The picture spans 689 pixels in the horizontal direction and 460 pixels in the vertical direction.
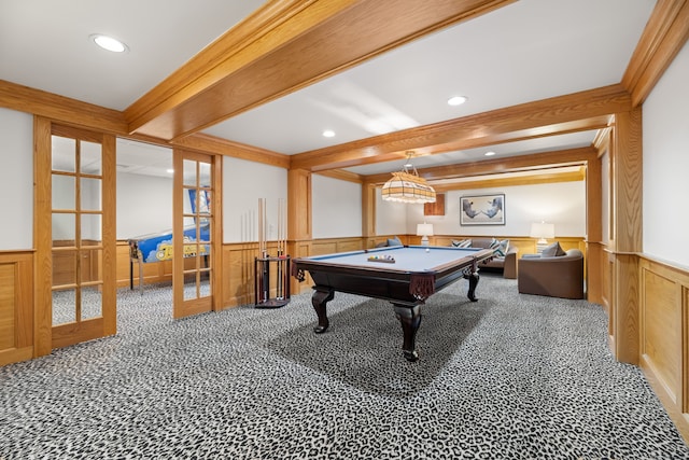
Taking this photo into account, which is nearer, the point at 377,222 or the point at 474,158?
the point at 474,158

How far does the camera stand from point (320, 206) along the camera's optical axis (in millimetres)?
6031

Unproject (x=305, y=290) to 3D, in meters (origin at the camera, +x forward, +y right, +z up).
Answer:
(5.34, -0.70, -1.08)

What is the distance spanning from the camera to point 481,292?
5062 millimetres

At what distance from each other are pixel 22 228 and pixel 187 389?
2124 mm

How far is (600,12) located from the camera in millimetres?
1644

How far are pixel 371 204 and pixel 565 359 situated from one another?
5.32 metres

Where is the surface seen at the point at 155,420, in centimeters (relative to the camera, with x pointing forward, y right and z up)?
(176, -111, -112)

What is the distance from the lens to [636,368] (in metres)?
2.36

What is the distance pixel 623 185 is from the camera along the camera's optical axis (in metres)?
2.48

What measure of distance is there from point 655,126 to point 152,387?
406 cm

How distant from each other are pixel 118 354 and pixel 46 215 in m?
1.44

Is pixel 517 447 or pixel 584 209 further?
pixel 584 209

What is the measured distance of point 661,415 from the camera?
179 cm

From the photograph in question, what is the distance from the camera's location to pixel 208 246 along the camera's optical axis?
4691mm

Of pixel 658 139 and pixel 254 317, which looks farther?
pixel 254 317

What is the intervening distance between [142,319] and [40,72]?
2.77m

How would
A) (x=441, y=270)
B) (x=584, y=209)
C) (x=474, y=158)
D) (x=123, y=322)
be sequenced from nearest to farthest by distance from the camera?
(x=441, y=270) < (x=123, y=322) < (x=474, y=158) < (x=584, y=209)

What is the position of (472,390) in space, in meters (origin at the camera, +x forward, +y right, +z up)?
(2.06, 0.88, -1.11)

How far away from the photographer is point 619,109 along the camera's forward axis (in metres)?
2.54

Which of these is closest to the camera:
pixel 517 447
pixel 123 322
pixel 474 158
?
pixel 517 447

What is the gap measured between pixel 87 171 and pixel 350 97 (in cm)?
293

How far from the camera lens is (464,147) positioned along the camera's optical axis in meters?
3.71
